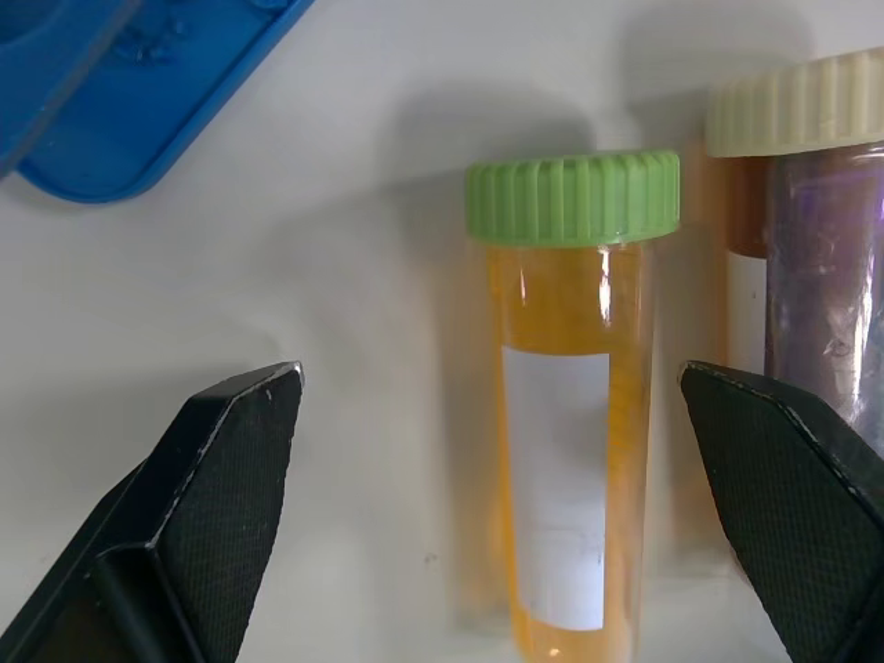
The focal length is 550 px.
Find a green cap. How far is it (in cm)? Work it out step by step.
Location: (605, 199)
Edge pixels: (467, 209), (678, 193)
Apparent span = sqrt((678 - 467)**2 + (209 - 193)**2) = 212 px
Physical span ~ 3.4 cm
Distance from the camera = focal length * physical span / apparent span = 550 * 3.4 / 212 = 8.8 cm
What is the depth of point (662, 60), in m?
0.101
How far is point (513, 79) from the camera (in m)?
0.100
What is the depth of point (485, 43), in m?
0.098
